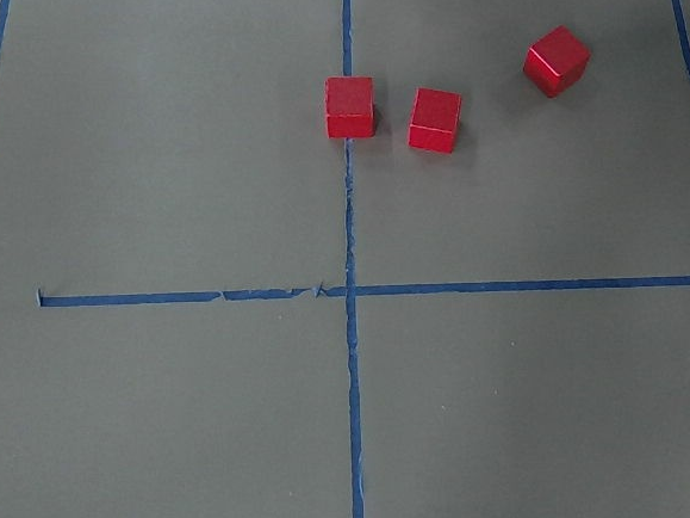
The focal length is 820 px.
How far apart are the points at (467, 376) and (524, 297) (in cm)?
10.2
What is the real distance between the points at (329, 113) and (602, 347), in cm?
37.1
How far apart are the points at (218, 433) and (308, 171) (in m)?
0.282
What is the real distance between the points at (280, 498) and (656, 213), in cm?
48.0
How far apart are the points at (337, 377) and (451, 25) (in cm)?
43.2
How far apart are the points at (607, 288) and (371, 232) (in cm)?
25.1
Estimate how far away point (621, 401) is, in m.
0.800
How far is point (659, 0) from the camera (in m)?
1.007
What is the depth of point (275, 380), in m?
0.795
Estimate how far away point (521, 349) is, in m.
0.816
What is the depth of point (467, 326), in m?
0.823
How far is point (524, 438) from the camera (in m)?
0.781
